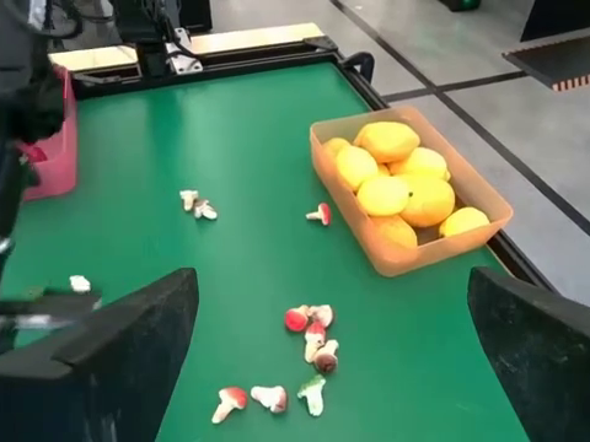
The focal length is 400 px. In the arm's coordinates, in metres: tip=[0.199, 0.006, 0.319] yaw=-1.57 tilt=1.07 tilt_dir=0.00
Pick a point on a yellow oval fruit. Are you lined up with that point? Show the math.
Yellow oval fruit: pixel (381, 195)
Going straight down, the gripper lands: below the picture
Error right in the picture ≈ 0.090 m
Error up in the picture ≈ 0.282 m
Picture right, in the arm's axes = (cos(yaw), sin(yaw)) = (cos(-1.57), sin(-1.57)) = (0.001, -1.000)
Picture up, in the arm's axes = (-sin(yaw), cos(yaw)) = (1.000, 0.001)
Move = error right * picture right + error up * picture up = 0.090 * (0.001, -1.000) + 0.282 * (1.000, 0.001) = (0.282, -0.090) m
Target = tip + move = (0.199, 0.006) + (0.282, -0.090) = (0.481, -0.084) m
Length of the move = sqrt(0.282^2 + (-0.090)^2) = 0.296 m
Lined up (within 0.02 m)? 0.296 >= 0.02, so no
